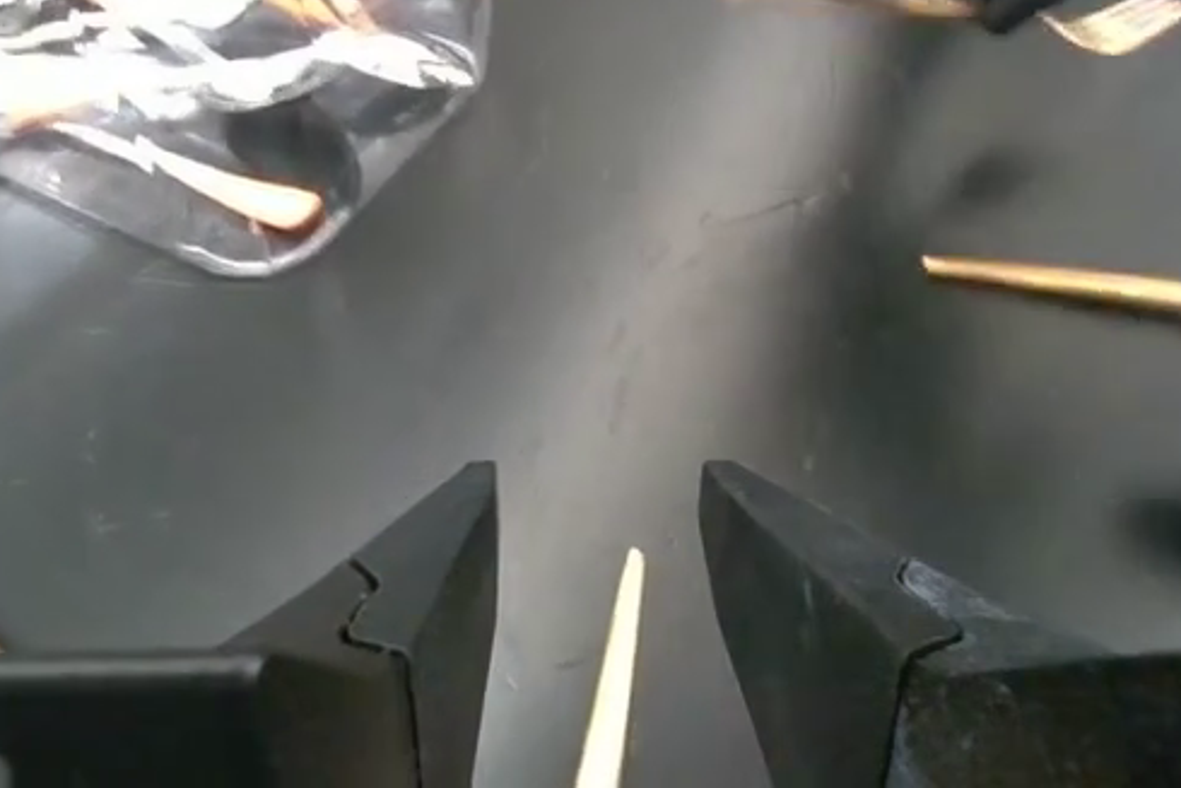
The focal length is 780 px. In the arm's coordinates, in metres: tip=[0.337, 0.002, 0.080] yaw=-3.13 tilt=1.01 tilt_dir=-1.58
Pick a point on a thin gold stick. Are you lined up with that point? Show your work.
Thin gold stick: pixel (606, 738)
Where the gripper would land if it went straight down: (567, 672)
Gap right in the picture ≈ 0.008 m
Gap up in the picture ≈ -0.014 m
Picture right, in the arm's axes = (cos(yaw), sin(yaw)) = (cos(-3.13), sin(-3.13)) = (-1.000, -0.012)
Picture up, in the arm's axes = (-sin(yaw), cos(yaw)) = (0.012, -1.000)
Move = gap right × picture right + gap up × picture up = 0.008 × (-1.000, -0.012) + (-0.014) × (0.012, -1.000) = (-0.008, 0.014) m
Target = tip + move = (0.337, 0.002) + (-0.008, 0.014) = (0.329, 0.016) m
Distance to move = √((-0.008)² + 0.014²) = 0.016 m
Lined up (within 0.02 m)? 0.016 < 0.02, so yes
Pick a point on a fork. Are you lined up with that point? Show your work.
Fork: pixel (1158, 13)
Where the gripper would land if it went straight down: (567, 672)
Gap right in the picture ≈ 0.264 m
Gap up in the picture ≈ 0.274 m
Picture right, in the arm's axes = (cos(yaw), sin(yaw)) = (cos(-3.13), sin(-3.13)) = (-1.000, -0.012)
Picture up, in the arm's axes = (-sin(yaw), cos(yaw)) = (0.012, -1.000)
Move = gap right × picture right + gap up × picture up = 0.264 × (-1.000, -0.012) + 0.274 × (0.012, -1.000) = (-0.261, -0.277) m
Target = tip + move = (0.337, 0.002) + (-0.261, -0.277) = (0.076, -0.275) m
Distance to move = √((-0.261)² + (-0.277)²) = 0.381 m
Lined up (within 0.02 m)? 0.381 ≥ 0.02, so no
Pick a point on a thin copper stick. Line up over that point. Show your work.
Thin copper stick: pixel (1146, 292)
Where the gripper would land if it went straight down: (567, 672)
Gap right in the picture ≈ 0.184 m
Gap up in the picture ≈ 0.113 m
Picture right, in the arm's axes = (cos(yaw), sin(yaw)) = (cos(-3.13), sin(-3.13)) = (-1.000, -0.012)
Picture up, in the arm's axes = (-sin(yaw), cos(yaw)) = (0.012, -1.000)
Move = gap right × picture right + gap up × picture up = 0.184 × (-1.000, -0.012) + 0.113 × (0.012, -1.000) = (-0.183, -0.115) m
Target = tip + move = (0.337, 0.002) + (-0.183, -0.115) = (0.154, -0.113) m
Distance to move = √((-0.183)² + (-0.115)²) = 0.216 m
Already lined up (within 0.02 m)? 0.216 ≥ 0.02, so no
